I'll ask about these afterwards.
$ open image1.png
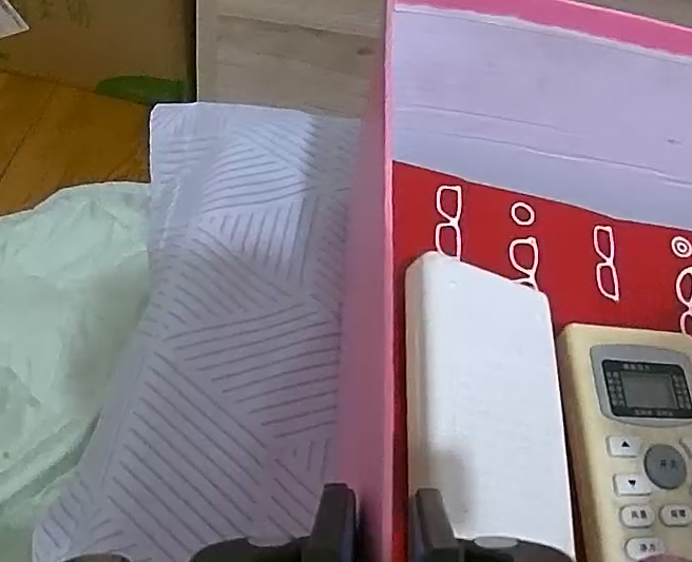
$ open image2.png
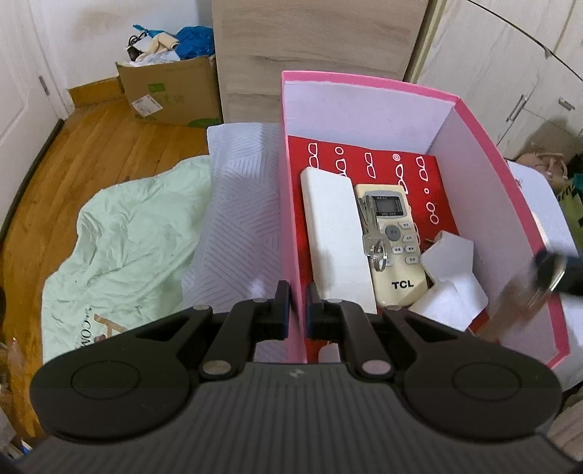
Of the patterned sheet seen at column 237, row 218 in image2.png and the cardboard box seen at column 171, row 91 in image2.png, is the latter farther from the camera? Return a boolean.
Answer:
True
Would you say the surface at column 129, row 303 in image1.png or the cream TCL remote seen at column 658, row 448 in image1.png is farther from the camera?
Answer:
The surface at column 129, row 303 in image1.png
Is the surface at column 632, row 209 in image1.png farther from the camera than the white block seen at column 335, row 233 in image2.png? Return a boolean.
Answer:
True
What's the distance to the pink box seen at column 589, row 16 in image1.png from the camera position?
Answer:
0.261 meters
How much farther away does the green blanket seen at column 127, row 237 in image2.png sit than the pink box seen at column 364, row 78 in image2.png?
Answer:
0.351 meters
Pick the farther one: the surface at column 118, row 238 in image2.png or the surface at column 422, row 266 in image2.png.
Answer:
The surface at column 118, row 238 in image2.png
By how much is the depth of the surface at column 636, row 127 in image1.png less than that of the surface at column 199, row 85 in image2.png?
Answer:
0.370 meters
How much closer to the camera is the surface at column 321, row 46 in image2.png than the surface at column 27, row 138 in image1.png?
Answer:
0.332 meters
